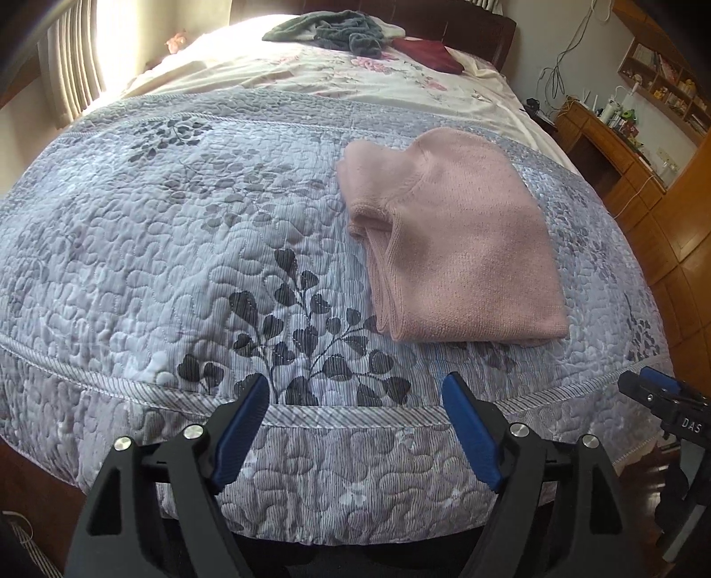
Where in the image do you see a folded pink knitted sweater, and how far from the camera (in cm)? (x=462, y=248), 24.8 centimeters
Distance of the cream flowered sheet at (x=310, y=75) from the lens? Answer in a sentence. Its depth is about 59.0 centimeters.
